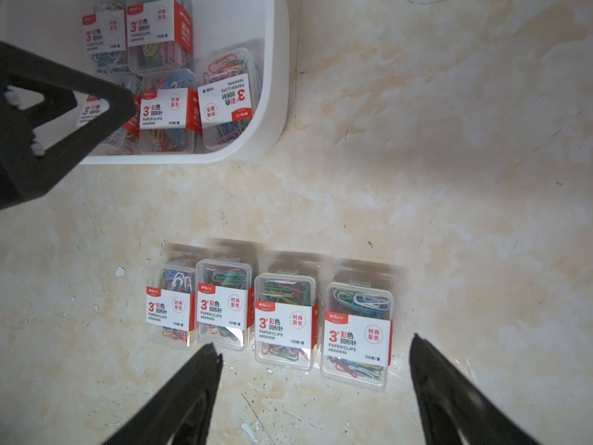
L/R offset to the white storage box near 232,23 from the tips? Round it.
left 8 cm
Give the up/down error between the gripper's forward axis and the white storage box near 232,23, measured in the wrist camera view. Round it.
up 13 cm
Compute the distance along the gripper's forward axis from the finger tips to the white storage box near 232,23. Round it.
22 cm
